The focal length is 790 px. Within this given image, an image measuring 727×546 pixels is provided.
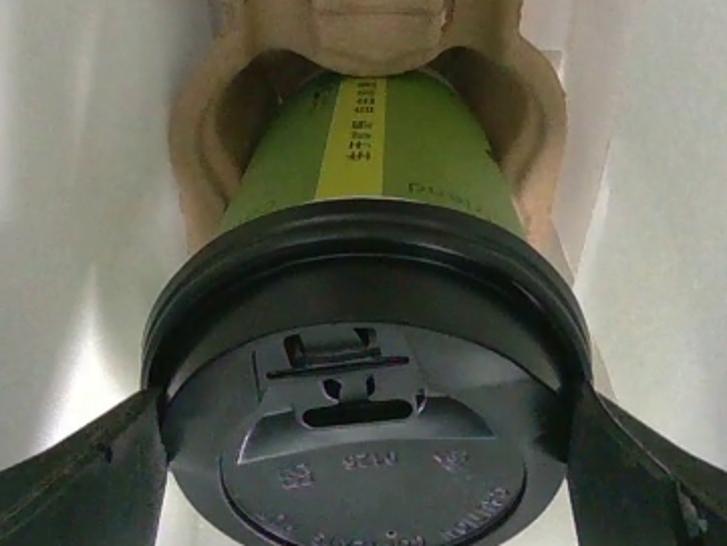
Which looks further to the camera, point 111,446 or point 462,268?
point 462,268

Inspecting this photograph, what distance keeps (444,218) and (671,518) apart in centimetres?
6.6

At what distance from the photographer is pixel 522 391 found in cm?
13.6

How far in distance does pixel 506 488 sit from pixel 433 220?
0.053 metres

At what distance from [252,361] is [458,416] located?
3.7 centimetres

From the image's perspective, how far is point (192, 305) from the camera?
0.140 meters

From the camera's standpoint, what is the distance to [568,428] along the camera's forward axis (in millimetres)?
142

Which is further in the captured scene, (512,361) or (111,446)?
(512,361)

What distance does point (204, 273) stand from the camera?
13.9 cm

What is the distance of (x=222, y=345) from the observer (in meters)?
0.132

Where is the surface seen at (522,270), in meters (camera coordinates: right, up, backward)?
(0.028, 0.000, -0.141)

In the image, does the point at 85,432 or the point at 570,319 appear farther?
the point at 570,319

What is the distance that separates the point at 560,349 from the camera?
14.2 cm

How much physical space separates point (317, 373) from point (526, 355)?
3.6cm

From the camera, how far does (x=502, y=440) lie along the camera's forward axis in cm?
14.1

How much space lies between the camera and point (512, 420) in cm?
13.9

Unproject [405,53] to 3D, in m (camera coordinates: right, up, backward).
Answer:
(0.011, 0.056, -0.205)

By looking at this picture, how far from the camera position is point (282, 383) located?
135mm

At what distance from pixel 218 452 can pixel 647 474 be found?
0.077m

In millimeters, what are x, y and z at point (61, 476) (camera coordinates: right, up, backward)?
(-38, -25, -98)

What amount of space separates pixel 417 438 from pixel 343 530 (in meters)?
0.031
